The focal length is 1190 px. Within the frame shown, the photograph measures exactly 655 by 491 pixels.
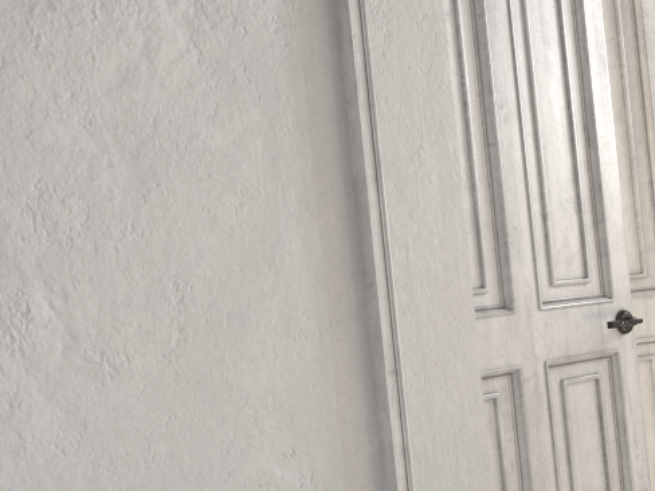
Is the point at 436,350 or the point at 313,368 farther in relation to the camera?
the point at 436,350

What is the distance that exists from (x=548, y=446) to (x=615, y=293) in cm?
60

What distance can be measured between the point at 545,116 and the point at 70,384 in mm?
1839

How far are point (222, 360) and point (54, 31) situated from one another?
0.83 meters

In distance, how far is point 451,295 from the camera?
334 cm

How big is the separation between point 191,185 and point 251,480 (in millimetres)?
714

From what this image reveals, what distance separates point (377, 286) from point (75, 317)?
0.83m

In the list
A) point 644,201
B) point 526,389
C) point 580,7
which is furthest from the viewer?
point 644,201

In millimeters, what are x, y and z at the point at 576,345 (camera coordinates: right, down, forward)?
(784, 315, 3696)

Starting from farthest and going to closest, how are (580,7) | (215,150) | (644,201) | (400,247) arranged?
(644,201) → (580,7) → (400,247) → (215,150)

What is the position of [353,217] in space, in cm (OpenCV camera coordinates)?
(7, -7, 314)

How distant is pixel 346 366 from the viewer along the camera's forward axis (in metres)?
3.07

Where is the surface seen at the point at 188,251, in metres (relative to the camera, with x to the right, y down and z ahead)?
(-0.32, 0.02, 2.80)

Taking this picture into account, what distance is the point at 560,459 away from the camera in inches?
143

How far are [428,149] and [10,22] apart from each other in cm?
123

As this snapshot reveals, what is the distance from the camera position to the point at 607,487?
3.76 metres

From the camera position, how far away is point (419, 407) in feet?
10.5

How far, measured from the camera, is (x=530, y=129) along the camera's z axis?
12.1 feet

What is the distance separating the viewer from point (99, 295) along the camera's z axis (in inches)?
104

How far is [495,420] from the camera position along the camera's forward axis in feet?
11.3

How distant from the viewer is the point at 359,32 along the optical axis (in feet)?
10.5

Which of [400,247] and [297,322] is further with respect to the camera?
[400,247]

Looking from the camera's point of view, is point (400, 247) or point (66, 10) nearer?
point (66, 10)
